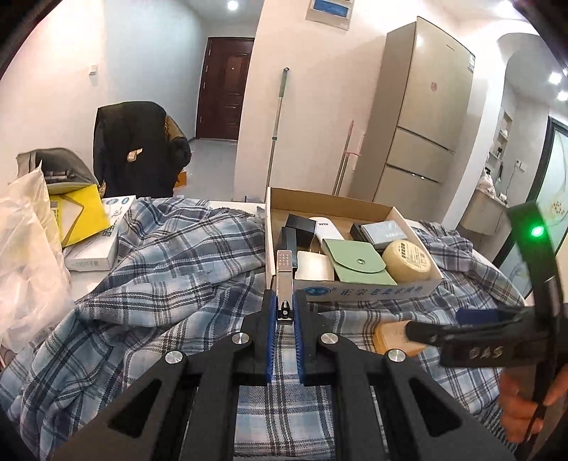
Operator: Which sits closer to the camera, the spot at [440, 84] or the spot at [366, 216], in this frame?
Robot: the spot at [366, 216]
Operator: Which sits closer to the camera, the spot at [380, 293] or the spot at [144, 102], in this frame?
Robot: the spot at [380, 293]
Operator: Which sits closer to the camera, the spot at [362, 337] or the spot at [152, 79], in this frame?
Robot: the spot at [362, 337]
